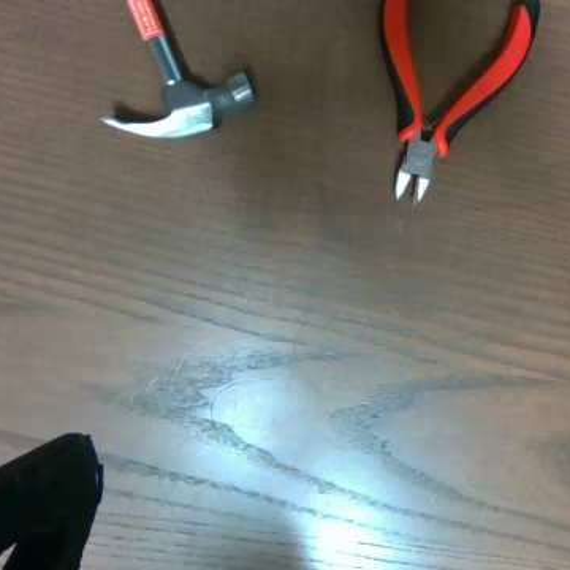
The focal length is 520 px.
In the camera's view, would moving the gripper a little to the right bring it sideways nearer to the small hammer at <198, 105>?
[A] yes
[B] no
B
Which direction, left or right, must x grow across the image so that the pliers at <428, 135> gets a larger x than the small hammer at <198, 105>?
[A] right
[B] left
A
